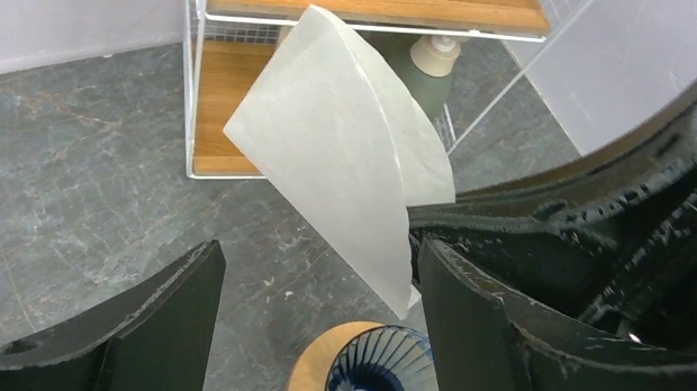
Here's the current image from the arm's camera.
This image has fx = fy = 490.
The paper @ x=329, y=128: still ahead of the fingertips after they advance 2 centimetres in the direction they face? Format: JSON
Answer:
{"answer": true}
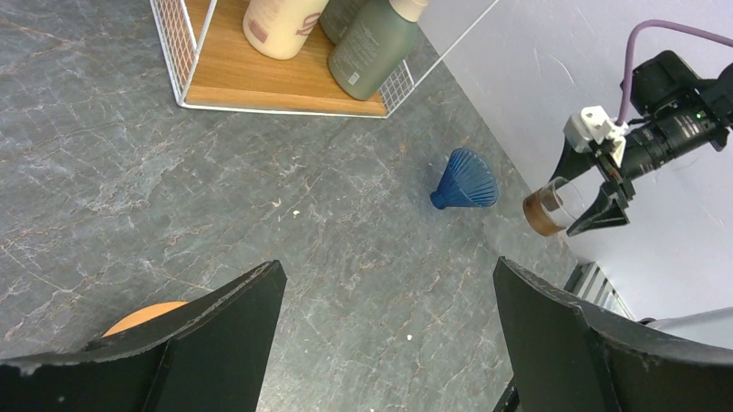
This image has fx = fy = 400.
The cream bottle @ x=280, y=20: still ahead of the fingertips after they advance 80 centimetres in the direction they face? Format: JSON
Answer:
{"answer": false}
